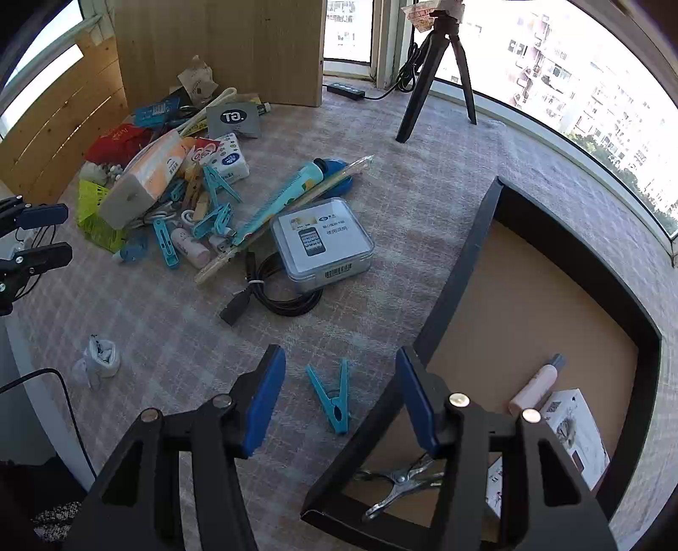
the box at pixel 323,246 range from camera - 19.3 cm
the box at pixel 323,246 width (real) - 6.6 cm
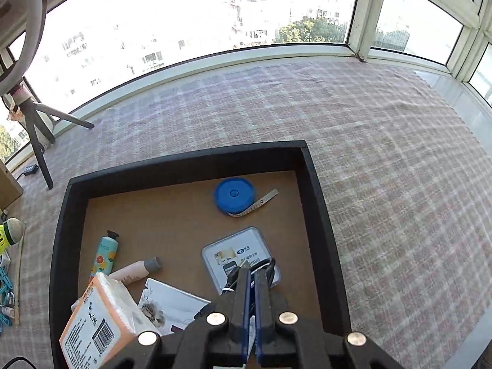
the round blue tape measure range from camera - 26.9 cm
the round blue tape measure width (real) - 4.9 cm
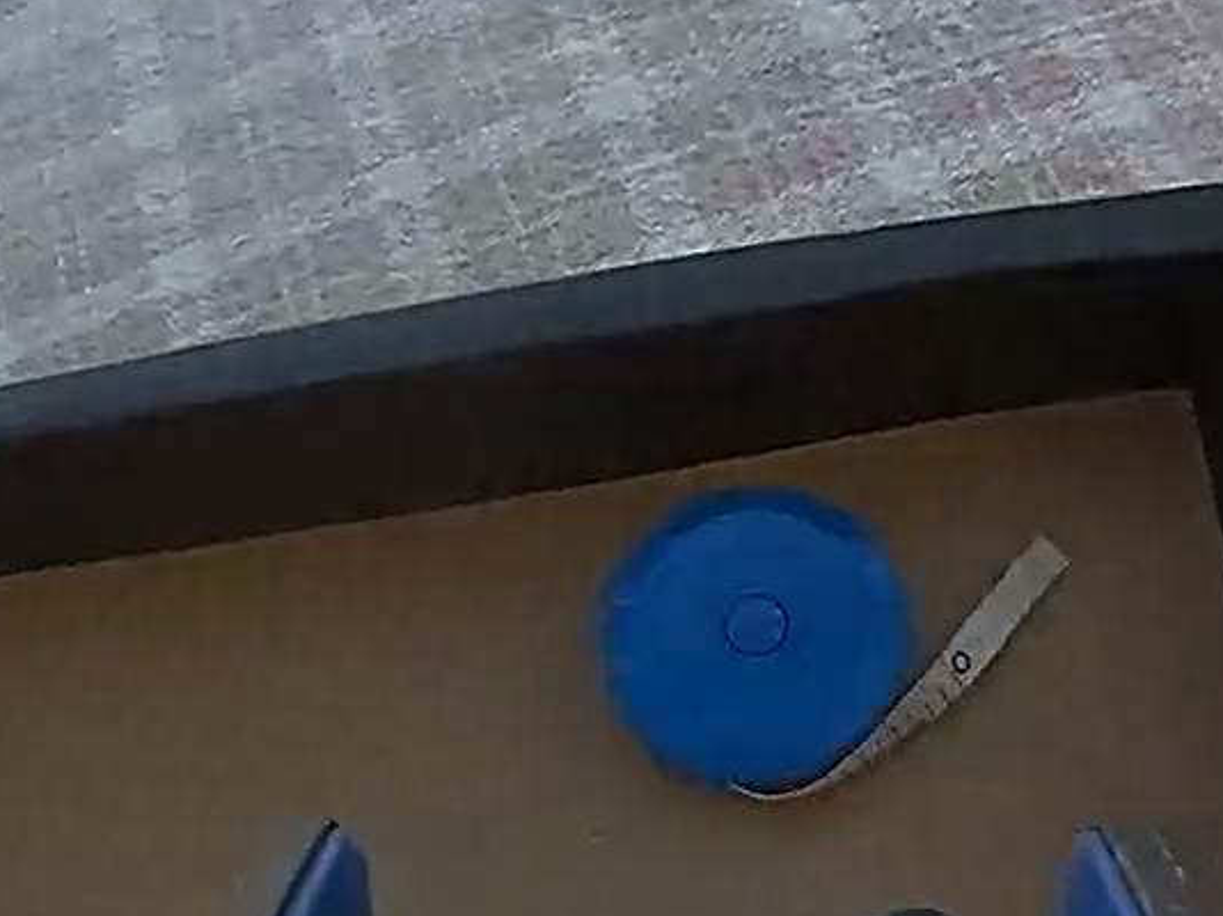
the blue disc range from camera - 22.4 cm
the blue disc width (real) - 5.0 cm
